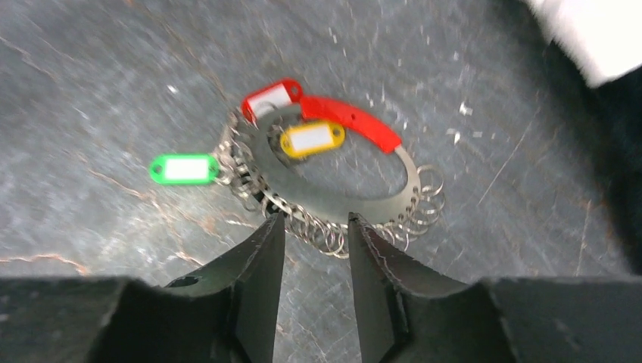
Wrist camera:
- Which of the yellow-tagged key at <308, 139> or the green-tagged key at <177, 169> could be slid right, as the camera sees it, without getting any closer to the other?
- the yellow-tagged key
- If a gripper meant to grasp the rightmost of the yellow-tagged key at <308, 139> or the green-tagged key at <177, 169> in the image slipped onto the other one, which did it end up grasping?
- the green-tagged key
